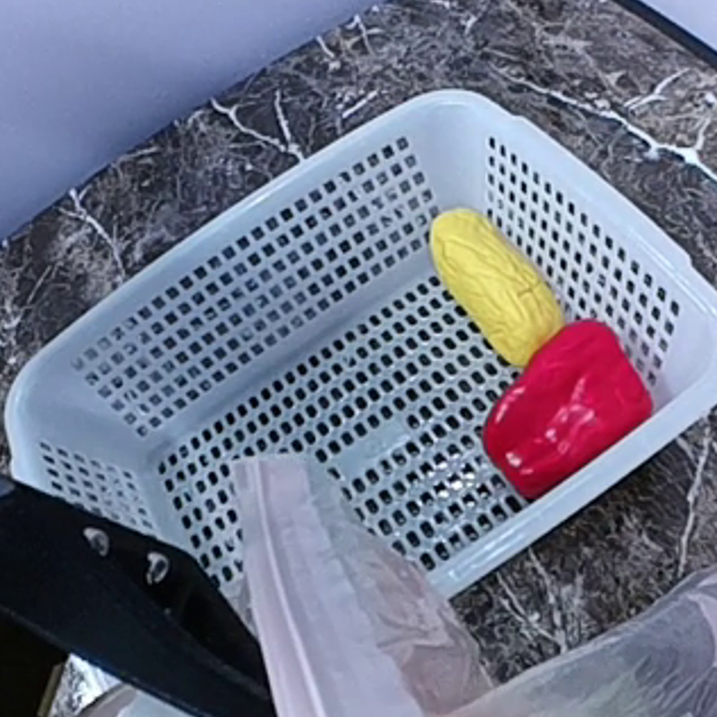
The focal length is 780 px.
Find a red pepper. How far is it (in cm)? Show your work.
Position in the image: (579, 395)
Opposite edges: (492, 457), (627, 357)
Span in pixels = sqrt((627 - 492)^2 + (457 - 357)^2) = 168 px
Physical span: about 8.5 cm
Distance = focal length * physical span / span in pixels = 780 * 8.5 / 168 = 39.5 cm
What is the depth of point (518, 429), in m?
0.379
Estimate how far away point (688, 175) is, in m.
0.477
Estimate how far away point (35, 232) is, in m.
0.686
